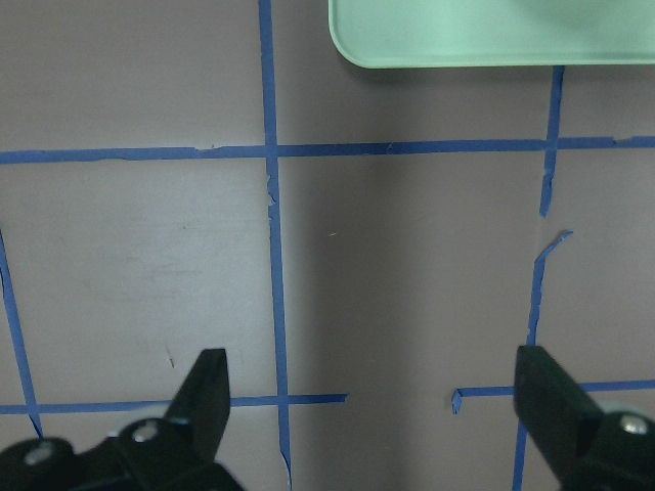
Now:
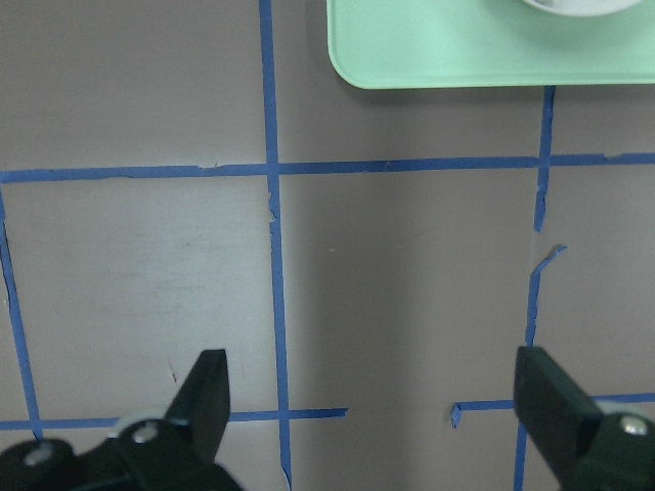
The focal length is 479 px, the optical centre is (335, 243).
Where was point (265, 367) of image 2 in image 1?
[264, 353]
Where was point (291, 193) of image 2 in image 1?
[290, 176]
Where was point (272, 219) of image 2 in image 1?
[271, 202]
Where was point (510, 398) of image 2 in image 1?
[511, 385]
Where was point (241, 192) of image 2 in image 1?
[238, 175]
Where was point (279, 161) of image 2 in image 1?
[278, 142]
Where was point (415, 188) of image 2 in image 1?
[417, 171]
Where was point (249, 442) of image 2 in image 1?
[248, 427]
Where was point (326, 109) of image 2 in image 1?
[327, 89]
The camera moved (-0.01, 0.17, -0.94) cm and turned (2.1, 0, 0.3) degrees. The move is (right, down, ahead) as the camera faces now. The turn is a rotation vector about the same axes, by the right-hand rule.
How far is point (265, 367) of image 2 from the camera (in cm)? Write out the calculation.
Same point in image 1: (264, 353)
Lens distortion: small
Without the rotation = (264, 353) rotated by (-2.1, 0, -0.3) degrees = (264, 372)
Shift in y = 372 - 367 = 5 px, too small to triangulate
Estimated depth ≈ 45.1 cm
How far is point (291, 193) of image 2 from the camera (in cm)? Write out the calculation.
Same point in image 1: (290, 176)
Lens distortion: small
Without the rotation = (290, 176) rotated by (-2.1, 0, -0.3) degrees = (290, 194)
Shift in x = 290 - 291 = -1 px, too small to triangulate
Estimated depth ≈ 41.4 cm
